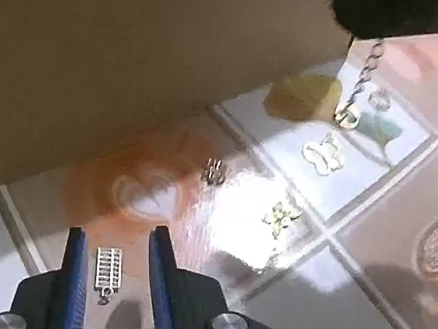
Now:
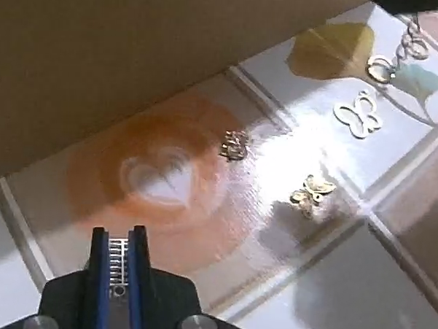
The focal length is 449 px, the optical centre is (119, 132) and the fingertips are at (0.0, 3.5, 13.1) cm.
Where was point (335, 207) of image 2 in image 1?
[301, 230]
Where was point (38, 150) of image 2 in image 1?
[39, 163]
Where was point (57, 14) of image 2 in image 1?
[76, 43]
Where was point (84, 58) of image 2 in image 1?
[92, 84]
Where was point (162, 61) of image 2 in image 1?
[156, 94]
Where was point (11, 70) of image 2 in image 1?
[29, 86]
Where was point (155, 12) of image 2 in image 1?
[156, 50]
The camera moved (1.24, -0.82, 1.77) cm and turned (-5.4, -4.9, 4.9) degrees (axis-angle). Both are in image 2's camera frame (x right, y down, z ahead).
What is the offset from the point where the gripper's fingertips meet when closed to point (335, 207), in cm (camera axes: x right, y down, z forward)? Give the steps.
Same point in image 1: (301, 230)
Lens distortion: large, but it mostly cancels out here
With the camera's turn undone = (301, 230) rotated by (5.4, 4.9, -4.9) degrees = (351, 172)
Parallax in y = 172 - 207 = -35 px
Pixels from centre = 172 - 132 = 40 px
Depth = (focal length * move down - pixels from centre * move ahead) / parallax = (449 * (-0.82) - 40 * 1.77) / (-35) = (-368.18 - 70.8) / (-35) = -438.98 / (-35) = 12.5 cm
Right of the camera: about 6.6 cm
Down from the camera: about 2.3 cm
From the fingertips = (right, down, depth) - fingertips = (6.6, 2.3, 12.5) - (0.0, 3.5, 13.1) = (6.6, -1.2, -0.6) cm
Would the fingertips close on that exact spot? no
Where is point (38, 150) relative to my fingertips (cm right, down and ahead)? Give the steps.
Same point in image 1: (39, 163)
Lens distortion: small
With the camera's turn undone = (39, 163) rotated by (5.4, 4.9, -4.9) degrees = (79, 126)
Parallax in x = 79 - 38 = 41 px
Pixels from centre = 79 - 119 = -40 px
Depth = (focal length * move right - pixels from centre * move ahead) / parallax = (449 * 1.24 - (-40) * 1.77) / 41 = (556.76 - (-70.8)) / 41 = 627.56 / 41 = 15.3 cm
Right of the camera = (x - centre x) * depth / focal length = (38 - 119) * 15.3 / 449 = -2.8 cm
Down from the camera = (y - centre y) * depth / focal length = (150 - 132) * 15.3 / 449 = 0.6 cm
From the fingertips = (right, down, depth) - fingertips = (-2.8, 0.6, 15.3) - (0.0, 3.5, 13.1) = (-2.8, -2.9, 2.2) cm
Would the fingertips close on that exact spot? no
